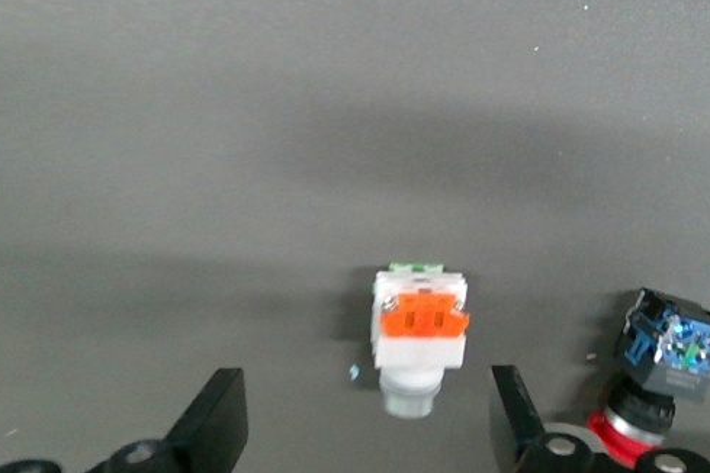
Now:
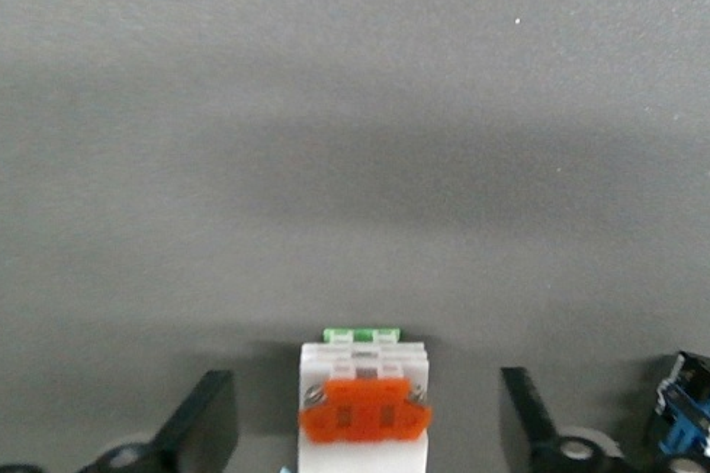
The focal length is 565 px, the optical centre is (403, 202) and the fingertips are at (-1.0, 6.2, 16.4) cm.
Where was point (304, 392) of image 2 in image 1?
[380, 303]
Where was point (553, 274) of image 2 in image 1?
[553, 229]
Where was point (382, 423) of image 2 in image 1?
[435, 325]
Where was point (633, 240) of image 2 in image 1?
[611, 205]
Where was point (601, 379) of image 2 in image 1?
[585, 306]
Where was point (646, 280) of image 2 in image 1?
[620, 234]
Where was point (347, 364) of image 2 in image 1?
[410, 285]
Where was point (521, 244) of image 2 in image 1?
[531, 206]
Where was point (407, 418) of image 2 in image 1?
[451, 322]
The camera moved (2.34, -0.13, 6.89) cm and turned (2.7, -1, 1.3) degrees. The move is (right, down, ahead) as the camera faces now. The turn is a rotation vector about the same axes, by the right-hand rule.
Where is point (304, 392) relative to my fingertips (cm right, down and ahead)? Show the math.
Same point in image 1: (380, 303)
Lens distortion: small
With the camera's turn undone = (380, 303) rotated by (-2.7, 1, -1.3) degrees = (392, 331)
Shift in x = 392 − 304 = 88 px
Pixels from centre = 392 − 403 = -11 px
Depth = (focal length × move right − pixels from centre × move ahead) / shift = (565 × 2.34 − (-11) × 6.89) / 88 = (1322.1 − (-75.79)) / 88 = 1397.89 / 88 = 15.9 cm
Right of the camera = (x − centre x) × depth / focal length = (304 − 403) × 15.9 / 565 = -2.8 cm
Down from the camera = (y − centre y) × depth / focal length = (392 − 202) × 15.9 / 565 = 5.3 cm
From the fingertips = (right, down, depth) − fingertips = (-2.8, 5.3, 15.9) − (-1.0, 6.2, 16.4) = (-1.8, -0.9, -0.5) cm
Would the fingertips close on that exact spot? yes
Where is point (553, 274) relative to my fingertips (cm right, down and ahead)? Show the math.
Same point in image 1: (553, 229)
Lens distortion: small
With the camera's turn undone = (553, 229) rotated by (-2.7, 1, -1.3) degrees = (565, 252)
Shift in y = 252 − 274 = -22 px
Pixels from centre = 252 − 202 = 50 px
Depth = (focal length × move down − pixels from centre × move ahead) / shift = (565 × (-0.13) − 50 × 6.89) / (-22) = (-73.45 − 344.5) / (-22) = -417.95 / (-22) = 19.0 cm
Right of the camera = (x − centre x) × depth / focal length = (553 − 403) × 19.0 / 565 = 5.0 cm
Down from the camera = (y − centre y) × depth / focal length = (274 − 202) × 19.0 / 565 = 2.4 cm
From the fingertips = (right, down, depth) − fingertips = (5.0, 2.4, 19.0) − (-1.0, 6.2, 16.4) = (6.0, -3.8, 2.6) cm
Would the fingertips close on that exact spot? no
